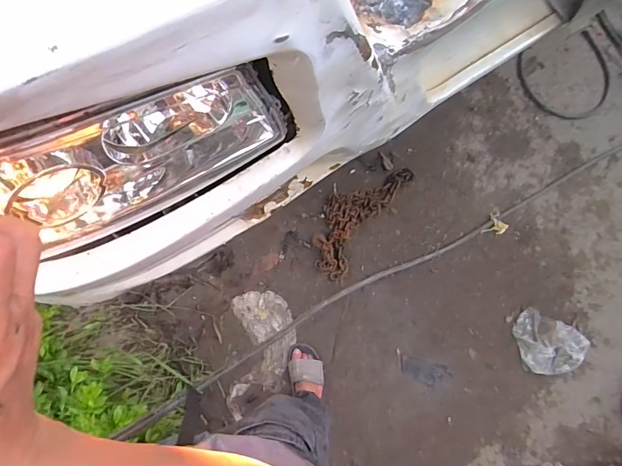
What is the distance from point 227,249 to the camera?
1454 millimetres

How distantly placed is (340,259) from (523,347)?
70.8 centimetres

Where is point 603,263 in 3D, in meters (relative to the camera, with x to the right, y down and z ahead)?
(1.028, 0.109, 1.437)

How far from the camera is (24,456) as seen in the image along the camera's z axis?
208mm

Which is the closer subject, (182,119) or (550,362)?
(182,119)

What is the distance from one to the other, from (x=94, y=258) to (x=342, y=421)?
1.099m

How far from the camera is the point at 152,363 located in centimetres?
133.3

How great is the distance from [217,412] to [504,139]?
1.430 metres

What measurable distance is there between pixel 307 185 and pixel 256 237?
2.549 feet

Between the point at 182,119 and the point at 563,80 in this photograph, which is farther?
the point at 563,80

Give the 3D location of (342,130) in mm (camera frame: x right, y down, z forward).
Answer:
(41, -136, 543)

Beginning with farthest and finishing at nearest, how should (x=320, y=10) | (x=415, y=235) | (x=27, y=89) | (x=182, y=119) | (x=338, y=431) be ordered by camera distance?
1. (x=415, y=235)
2. (x=338, y=431)
3. (x=182, y=119)
4. (x=320, y=10)
5. (x=27, y=89)

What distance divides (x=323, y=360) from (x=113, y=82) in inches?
50.04

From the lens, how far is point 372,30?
0.456 metres

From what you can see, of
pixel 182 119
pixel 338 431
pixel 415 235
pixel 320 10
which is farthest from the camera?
pixel 415 235

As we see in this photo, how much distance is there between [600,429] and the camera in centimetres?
142.9

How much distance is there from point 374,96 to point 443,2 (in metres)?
0.130

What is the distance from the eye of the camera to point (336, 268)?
1428mm

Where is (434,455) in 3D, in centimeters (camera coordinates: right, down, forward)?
(40.6, 73.1, 133.9)

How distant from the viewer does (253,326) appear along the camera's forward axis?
1.409m

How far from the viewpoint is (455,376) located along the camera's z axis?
140.9 cm

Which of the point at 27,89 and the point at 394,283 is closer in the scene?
the point at 27,89

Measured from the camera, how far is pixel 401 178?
1.492m
